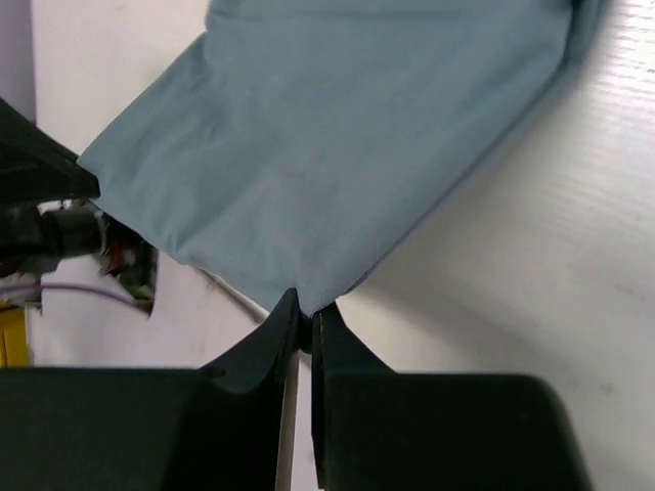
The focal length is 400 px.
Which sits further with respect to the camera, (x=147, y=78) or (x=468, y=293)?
(x=147, y=78)

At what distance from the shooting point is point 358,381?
0.033 m

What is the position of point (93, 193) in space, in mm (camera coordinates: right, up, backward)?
(-154, 38, -261)

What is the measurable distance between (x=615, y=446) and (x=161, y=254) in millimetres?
422

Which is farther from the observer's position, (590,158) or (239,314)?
(239,314)

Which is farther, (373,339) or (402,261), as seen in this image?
(373,339)

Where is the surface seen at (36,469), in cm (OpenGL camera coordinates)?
(-2.1, -1.6, -2.9)

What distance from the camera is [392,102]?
0.734ft

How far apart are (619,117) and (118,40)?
1.520 feet

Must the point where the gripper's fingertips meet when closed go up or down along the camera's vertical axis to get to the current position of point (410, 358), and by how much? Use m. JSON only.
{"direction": "down", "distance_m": 0.055}

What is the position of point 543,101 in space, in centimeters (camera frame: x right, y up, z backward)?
(10.5, 7.3, -19.2)

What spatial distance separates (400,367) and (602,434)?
0.116 meters

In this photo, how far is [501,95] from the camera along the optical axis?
0.191 meters

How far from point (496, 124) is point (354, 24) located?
0.105m

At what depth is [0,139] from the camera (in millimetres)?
235

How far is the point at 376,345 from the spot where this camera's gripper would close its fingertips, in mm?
149

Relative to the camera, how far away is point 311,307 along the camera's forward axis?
0.119 m

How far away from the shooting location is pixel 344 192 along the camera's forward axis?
24.3 centimetres

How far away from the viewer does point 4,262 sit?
0.406 metres

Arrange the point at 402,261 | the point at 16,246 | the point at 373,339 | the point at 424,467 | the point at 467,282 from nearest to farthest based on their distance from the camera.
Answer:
1. the point at 424,467
2. the point at 467,282
3. the point at 402,261
4. the point at 373,339
5. the point at 16,246

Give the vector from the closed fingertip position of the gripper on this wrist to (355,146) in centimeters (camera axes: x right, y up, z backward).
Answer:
(2.3, 7.9, -9.0)

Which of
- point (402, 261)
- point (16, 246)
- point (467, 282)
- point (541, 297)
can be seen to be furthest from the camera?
point (16, 246)

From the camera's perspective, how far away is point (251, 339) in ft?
0.309

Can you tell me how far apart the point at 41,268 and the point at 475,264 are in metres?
0.461

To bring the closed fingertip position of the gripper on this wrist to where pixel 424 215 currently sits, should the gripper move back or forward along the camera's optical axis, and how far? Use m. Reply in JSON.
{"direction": "forward", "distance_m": 0.084}

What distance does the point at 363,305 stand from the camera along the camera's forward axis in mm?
284

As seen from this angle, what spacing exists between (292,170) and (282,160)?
11mm
